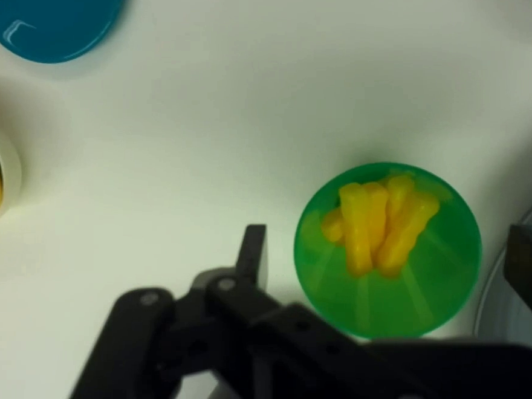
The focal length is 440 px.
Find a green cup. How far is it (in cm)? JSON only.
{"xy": [445, 271], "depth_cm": 19.9}
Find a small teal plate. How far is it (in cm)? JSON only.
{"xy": [52, 6], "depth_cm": 25.8}
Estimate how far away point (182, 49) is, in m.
0.260
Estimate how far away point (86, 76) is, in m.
0.269
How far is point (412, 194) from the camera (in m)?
0.212
